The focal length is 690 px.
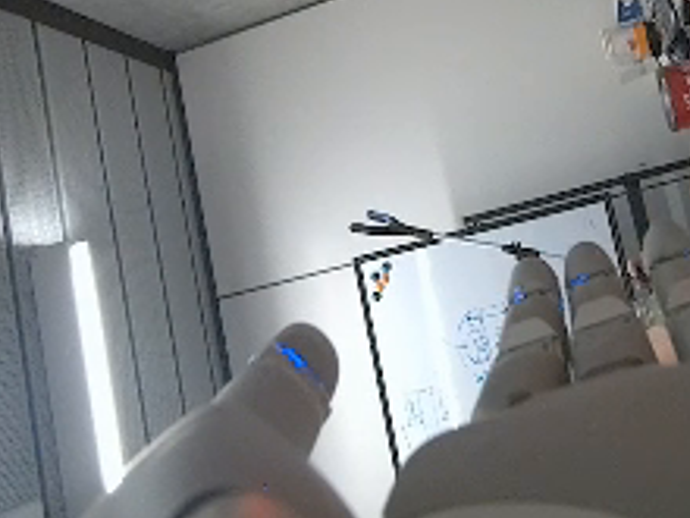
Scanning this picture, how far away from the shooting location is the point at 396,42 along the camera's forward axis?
7.848ft

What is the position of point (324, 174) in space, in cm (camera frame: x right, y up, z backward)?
(-5.9, 28.6, -250.1)

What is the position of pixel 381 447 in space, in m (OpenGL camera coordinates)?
(0.138, -0.576, -2.409)

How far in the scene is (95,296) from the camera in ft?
6.567

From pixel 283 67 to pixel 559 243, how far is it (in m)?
1.191

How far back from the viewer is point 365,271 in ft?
7.224

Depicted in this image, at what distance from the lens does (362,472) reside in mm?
2435

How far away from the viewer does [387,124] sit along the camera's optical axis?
2413 millimetres

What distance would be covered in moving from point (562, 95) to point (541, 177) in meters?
0.259

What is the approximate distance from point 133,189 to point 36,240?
44.4 cm

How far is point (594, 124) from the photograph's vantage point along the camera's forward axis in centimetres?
216.8

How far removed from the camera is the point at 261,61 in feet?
8.434

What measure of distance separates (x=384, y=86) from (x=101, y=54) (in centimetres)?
93.5

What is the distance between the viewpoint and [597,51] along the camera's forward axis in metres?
2.161

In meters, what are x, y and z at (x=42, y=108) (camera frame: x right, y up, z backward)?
(-0.850, 0.405, -2.076)

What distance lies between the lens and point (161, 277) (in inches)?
95.67

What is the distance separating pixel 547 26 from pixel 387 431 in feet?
4.471
